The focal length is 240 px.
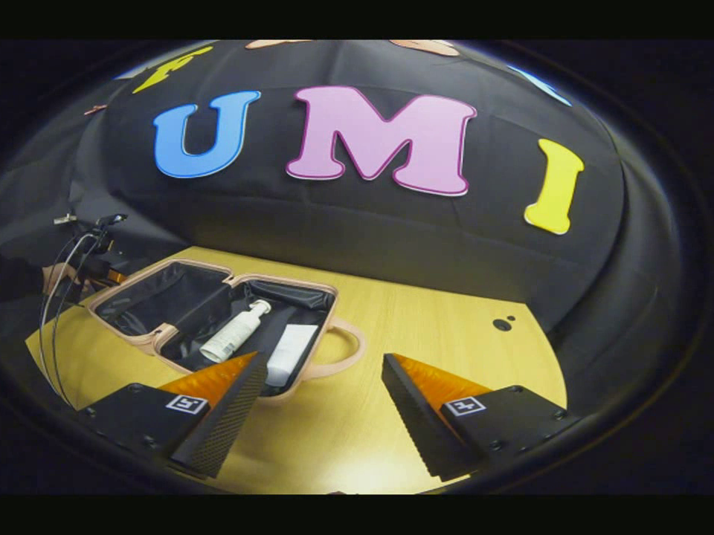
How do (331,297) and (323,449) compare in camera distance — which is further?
(331,297)

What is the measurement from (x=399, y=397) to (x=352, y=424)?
21.6 centimetres

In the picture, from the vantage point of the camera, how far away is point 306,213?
1.688 feet

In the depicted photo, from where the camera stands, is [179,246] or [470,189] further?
[179,246]

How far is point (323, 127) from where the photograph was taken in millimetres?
395

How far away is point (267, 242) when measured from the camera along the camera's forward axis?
581 mm

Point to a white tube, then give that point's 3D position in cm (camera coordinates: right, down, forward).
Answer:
[291, 352], at (-10.3, 15.6, 34.6)

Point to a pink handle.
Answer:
(355, 349)

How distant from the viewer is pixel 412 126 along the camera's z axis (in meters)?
0.39

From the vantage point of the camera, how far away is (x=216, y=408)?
0.224 feet

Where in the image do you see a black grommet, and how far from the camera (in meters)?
(502, 324), 0.527 meters

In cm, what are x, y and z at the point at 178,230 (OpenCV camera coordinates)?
(-53.3, -13.4, 55.7)

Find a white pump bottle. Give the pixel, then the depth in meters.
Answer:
(233, 332), 0.340 meters

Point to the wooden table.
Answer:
[442,334]

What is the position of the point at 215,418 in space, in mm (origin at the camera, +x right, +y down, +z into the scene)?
(-52, 68, 61)

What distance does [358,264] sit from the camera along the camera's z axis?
1.961 feet

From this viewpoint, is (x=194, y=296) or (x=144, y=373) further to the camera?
(x=194, y=296)

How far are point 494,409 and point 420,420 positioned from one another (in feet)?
0.12

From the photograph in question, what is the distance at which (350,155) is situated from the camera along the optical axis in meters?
0.42

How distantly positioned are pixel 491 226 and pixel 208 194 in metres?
0.70

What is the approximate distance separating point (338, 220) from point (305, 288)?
0.19 metres

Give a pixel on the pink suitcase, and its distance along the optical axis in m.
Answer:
(323, 289), 0.472 m

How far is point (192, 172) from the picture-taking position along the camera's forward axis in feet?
1.45
